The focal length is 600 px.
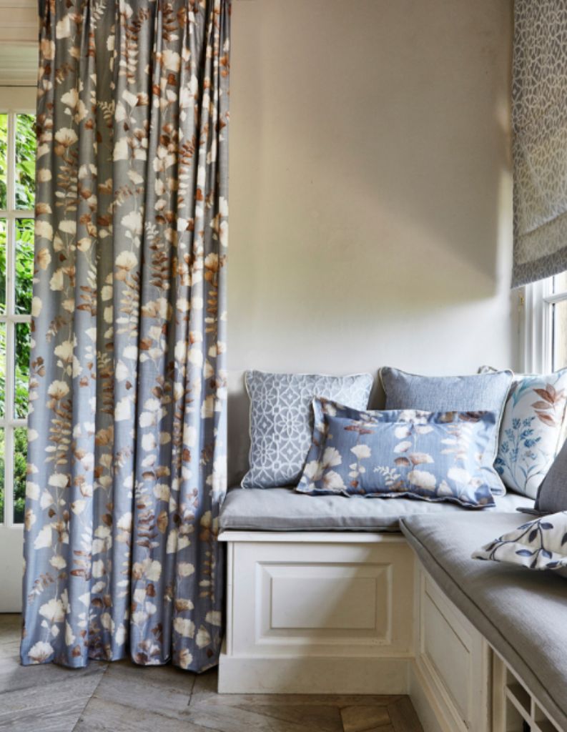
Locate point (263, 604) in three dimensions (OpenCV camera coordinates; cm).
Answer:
(-6, 74, 187)

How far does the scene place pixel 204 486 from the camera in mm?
2107

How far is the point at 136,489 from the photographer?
6.82 ft

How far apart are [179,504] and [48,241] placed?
103cm

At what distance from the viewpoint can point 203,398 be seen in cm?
213

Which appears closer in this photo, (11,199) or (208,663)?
(208,663)

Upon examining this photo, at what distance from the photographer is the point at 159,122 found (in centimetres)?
212

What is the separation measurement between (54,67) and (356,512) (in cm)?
184

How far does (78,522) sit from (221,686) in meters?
0.71

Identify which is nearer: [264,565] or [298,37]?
[264,565]

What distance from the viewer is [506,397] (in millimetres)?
2184

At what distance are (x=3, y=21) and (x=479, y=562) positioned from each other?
8.05ft

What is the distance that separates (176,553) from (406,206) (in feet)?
5.12

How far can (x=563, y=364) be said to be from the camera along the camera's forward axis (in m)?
2.28

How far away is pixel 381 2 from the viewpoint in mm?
2385

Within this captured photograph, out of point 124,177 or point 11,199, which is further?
point 11,199

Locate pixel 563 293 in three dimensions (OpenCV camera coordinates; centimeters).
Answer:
(104, -27, 224)

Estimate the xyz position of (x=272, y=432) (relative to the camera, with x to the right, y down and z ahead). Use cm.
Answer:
(-4, 24, 216)

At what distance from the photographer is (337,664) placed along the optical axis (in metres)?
1.87

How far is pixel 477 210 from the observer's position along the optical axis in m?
2.40

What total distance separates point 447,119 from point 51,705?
8.09ft
